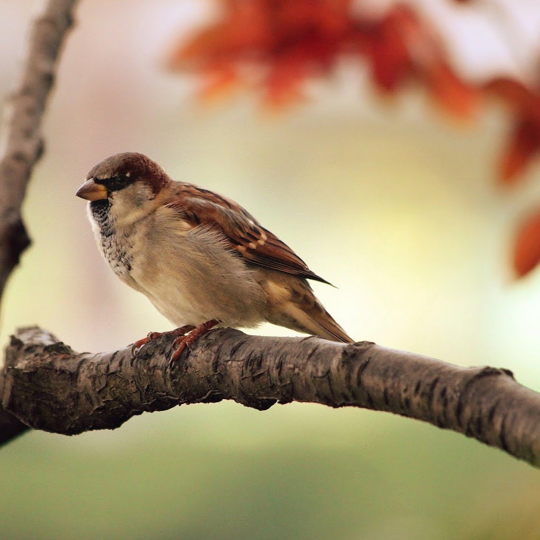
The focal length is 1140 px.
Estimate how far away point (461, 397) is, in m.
0.317
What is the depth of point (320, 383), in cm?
34.8
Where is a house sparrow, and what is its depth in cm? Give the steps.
Pixel: (198, 253)
Opposite edges: (83, 184), (351, 342)
Apparent size = √((351 − 83)² + (342 − 184)²) = 311 px
True size ≈ 13.3 cm
Distance = focal length × true size ÷ apparent size = 1140 × 13.3 ÷ 311 = 48.8 cm
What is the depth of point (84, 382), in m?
0.408
